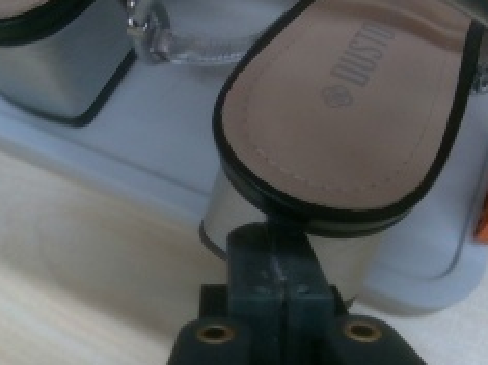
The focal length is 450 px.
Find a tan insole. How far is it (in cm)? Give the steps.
Pixel: (337, 108)
Edges: (264, 49), (441, 137)
Apparent size = √((441 - 264)² + (137 - 49)²) = 198 px
Real size ≈ 4.5 cm
Depth = focal length · real size / apparent size = 450 · 4.5 / 198 = 10.2 cm
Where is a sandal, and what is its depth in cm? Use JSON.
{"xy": [351, 83], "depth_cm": 10.1}
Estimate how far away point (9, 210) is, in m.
0.176
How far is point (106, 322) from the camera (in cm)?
16.1
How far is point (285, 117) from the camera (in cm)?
9.5
